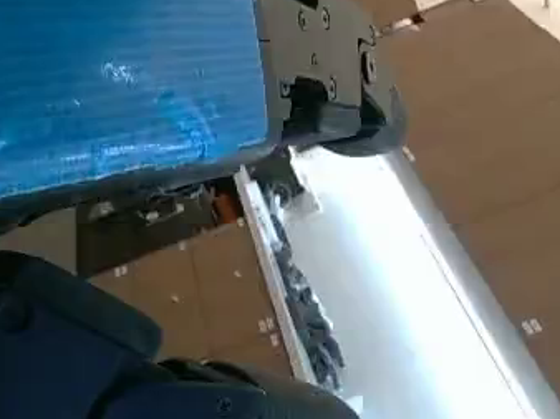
point (415,235) → point (421,315) length (meters): 0.5
true distance point (226,274) to point (539,209) (meters): 1.2
point (535,93) / point (456,406) distance (meters): 1.4
d_depth(point (285,224), point (539,209)) (meters): 0.8
estimated depth of point (421,315) (meters): 2.5
lens-to-point (456,406) distance (meters): 2.2
point (415,235) observed depth (meters): 2.9
